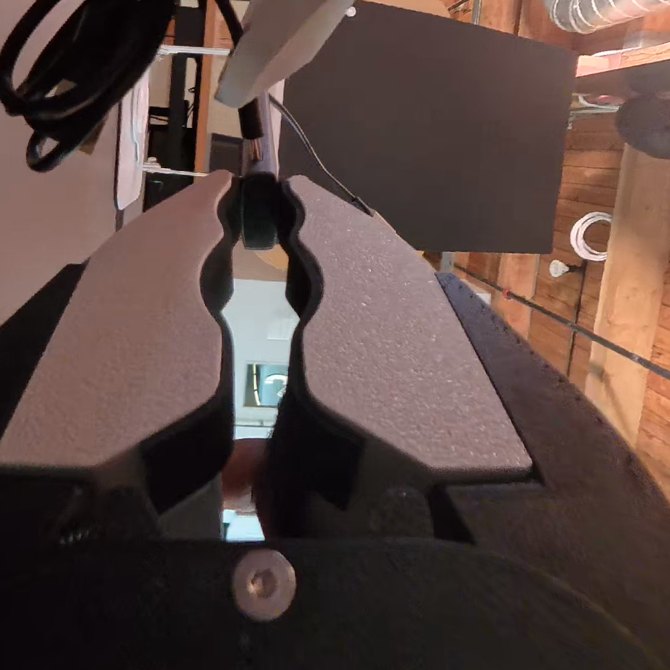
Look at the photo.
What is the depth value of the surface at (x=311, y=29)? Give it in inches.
Looks like 3.7 in.

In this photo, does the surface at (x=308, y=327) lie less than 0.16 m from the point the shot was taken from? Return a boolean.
true

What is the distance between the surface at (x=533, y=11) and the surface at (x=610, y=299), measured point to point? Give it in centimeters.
234.0 cm

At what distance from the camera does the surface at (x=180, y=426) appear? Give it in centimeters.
Estimated at 7.1 cm.

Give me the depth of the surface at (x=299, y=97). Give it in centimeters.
Depth: 55.2 cm.

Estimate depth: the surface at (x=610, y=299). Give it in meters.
Roughly 3.490 m.

